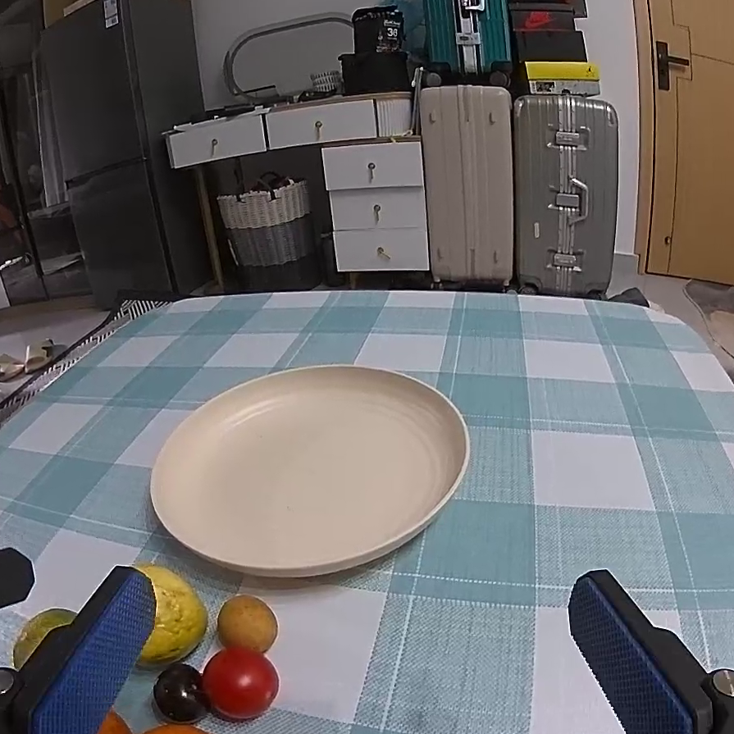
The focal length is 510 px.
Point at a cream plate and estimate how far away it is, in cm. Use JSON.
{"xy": [307, 467], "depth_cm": 32.2}
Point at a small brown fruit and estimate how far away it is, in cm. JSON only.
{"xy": [248, 621], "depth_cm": 20.9}
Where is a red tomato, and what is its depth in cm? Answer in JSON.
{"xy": [241, 680], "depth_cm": 18.2}
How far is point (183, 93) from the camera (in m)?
1.690
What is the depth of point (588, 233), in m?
1.437
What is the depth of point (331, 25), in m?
1.513
